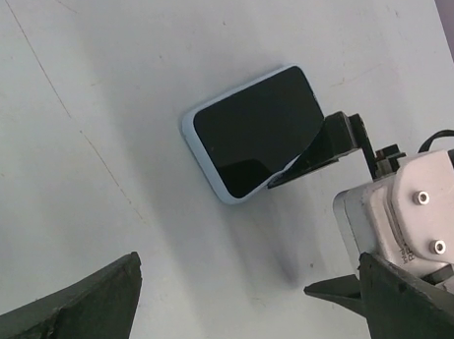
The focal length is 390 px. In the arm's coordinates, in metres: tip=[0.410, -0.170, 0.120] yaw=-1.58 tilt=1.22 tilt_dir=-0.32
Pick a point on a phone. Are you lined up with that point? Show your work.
Phone: pixel (246, 135)
Where the gripper would land if it went straight down: (133, 275)
Error right in the picture: about 0.081 m
Error up in the picture: about 0.113 m
Picture right, in the arm's axes = (cos(yaw), sin(yaw)) = (cos(-1.58), sin(-1.58)) = (-0.009, -1.000)
Picture up, in the arm's axes = (-sin(yaw), cos(yaw)) = (1.000, -0.009)
Move = error right * picture right + error up * picture up = 0.081 * (-0.009, -1.000) + 0.113 * (1.000, -0.009) = (0.112, -0.082) m
Goal = tip + move = (0.410, -0.170) + (0.112, -0.082) = (0.522, -0.252) m
Distance to move = sqrt(0.112^2 + (-0.082)^2) = 0.139 m
Lined up (within 0.02 m)? 0.139 >= 0.02, so no
